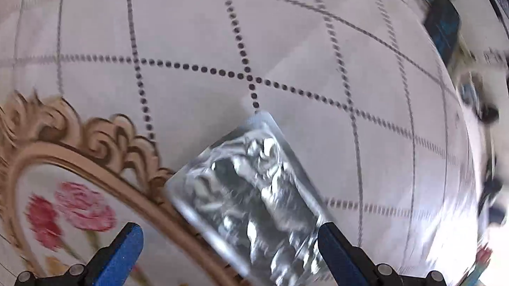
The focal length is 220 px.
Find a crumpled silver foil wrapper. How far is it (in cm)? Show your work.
Location: (249, 204)
Endpoints: (214, 250), (311, 182)
Size in the image = sqrt((311 - 214)**2 + (250 - 182)**2) = 118 px
True size ~ 6.8 cm
Depth = focal length * true size / size in the image = 220 * 6.8 / 118 = 12.7 cm
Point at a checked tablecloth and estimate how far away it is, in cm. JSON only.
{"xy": [175, 28], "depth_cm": 10.2}
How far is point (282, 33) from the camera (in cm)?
10.5
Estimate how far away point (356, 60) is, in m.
0.108
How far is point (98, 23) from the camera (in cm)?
9.7
